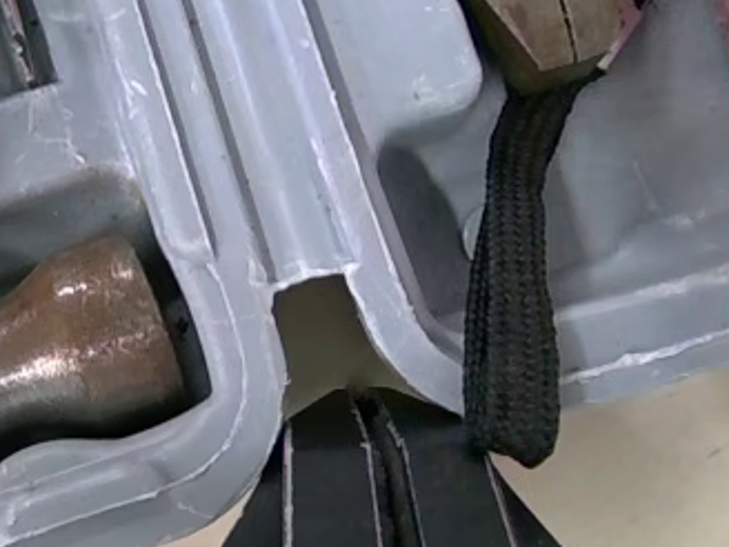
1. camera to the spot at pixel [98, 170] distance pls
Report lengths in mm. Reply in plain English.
The camera is separated from the spot at pixel [98, 170] by 90 millimetres.
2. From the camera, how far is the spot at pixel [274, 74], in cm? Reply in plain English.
The spot at pixel [274, 74] lies at roughly 8.7 centimetres from the camera.
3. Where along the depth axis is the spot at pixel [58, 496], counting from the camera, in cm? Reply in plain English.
Along the camera's viewing axis, the spot at pixel [58, 496] is 7.7 centimetres out.
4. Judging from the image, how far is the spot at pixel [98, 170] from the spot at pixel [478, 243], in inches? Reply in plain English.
distance from the spot at pixel [98, 170] to the spot at pixel [478, 243] is roughly 1.6 inches
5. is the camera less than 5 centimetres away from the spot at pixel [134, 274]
no
